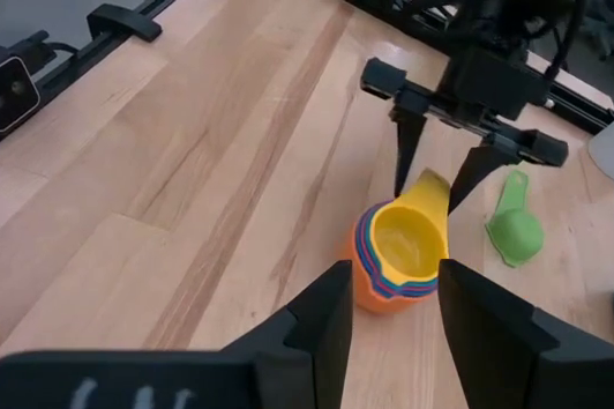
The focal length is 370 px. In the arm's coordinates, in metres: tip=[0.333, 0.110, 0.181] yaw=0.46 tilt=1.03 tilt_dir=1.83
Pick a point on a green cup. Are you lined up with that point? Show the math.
Green cup: at (514, 227)
Going straight down, the gripper lands at: (283, 391)
Offset right in the image ≈ 0.219 m
Offset up in the image ≈ 0.169 m
Image right, in the arm's axes = (cos(yaw), sin(yaw)) = (cos(0.46), sin(0.46)) = (0.896, 0.444)
Image up, in the arm's axes = (-sin(yaw), cos(yaw)) = (-0.444, 0.896)
Move = offset right × image right + offset up × image up = 0.219 × (0.896, 0.444) + 0.169 × (-0.444, 0.896) = (0.121, 0.249) m
New position = tip + move = (0.333, 0.110) + (0.121, 0.249) = (0.454, 0.359) m
Distance to move = √(0.121² + 0.249²) = 0.277 m
Lined up (within 0.02 m)? 0.277 ≥ 0.02, so no
